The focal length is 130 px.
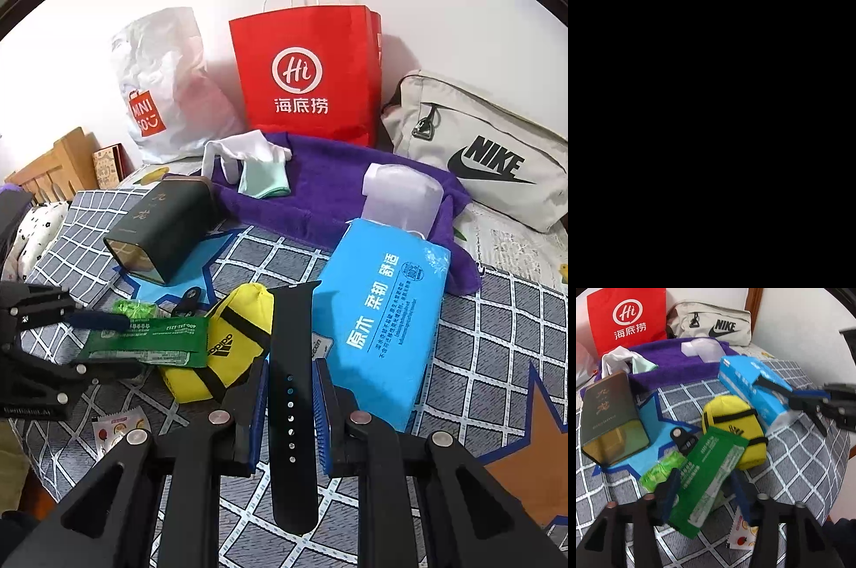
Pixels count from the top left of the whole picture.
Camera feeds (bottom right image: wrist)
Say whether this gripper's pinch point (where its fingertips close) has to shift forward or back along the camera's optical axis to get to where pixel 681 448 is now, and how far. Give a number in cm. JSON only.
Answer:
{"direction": "forward", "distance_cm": 3.6}

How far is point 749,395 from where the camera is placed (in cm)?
19.9

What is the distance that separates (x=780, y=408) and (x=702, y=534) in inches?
7.10

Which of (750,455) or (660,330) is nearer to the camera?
(750,455)

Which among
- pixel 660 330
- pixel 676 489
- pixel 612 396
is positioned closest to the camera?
pixel 676 489

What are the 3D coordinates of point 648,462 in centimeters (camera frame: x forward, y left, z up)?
(14.6, 8.5, -4.2)

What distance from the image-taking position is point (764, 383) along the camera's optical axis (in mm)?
160

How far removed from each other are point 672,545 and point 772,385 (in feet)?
0.742

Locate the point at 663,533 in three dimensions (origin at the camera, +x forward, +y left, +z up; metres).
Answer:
(0.099, 0.054, -0.111)

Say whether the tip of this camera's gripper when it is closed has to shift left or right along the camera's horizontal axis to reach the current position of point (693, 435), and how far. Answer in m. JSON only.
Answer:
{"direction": "left", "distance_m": 0.020}

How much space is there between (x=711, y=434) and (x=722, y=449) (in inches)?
1.06

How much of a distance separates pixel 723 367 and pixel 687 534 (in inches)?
10.12

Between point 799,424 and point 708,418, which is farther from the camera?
point 799,424

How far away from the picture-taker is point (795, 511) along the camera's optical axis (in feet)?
0.185

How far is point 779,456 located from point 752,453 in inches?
2.57

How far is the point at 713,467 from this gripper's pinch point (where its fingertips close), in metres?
0.010

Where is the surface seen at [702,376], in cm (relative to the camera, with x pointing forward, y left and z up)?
(24.9, 2.4, 10.4)

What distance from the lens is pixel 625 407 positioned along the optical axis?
0.379 feet

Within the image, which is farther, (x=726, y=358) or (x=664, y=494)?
(x=726, y=358)

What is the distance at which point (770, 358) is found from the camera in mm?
432

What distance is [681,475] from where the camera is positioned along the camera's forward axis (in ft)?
0.403

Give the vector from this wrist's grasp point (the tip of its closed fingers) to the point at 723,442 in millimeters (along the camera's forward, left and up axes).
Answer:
(28, -19, 27)

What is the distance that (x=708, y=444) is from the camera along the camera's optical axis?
15.3 cm

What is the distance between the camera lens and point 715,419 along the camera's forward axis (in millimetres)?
181

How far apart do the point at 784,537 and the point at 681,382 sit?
0.305 metres

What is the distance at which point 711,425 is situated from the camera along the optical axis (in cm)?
17.6

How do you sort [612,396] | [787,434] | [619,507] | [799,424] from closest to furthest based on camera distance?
[619,507]
[612,396]
[787,434]
[799,424]
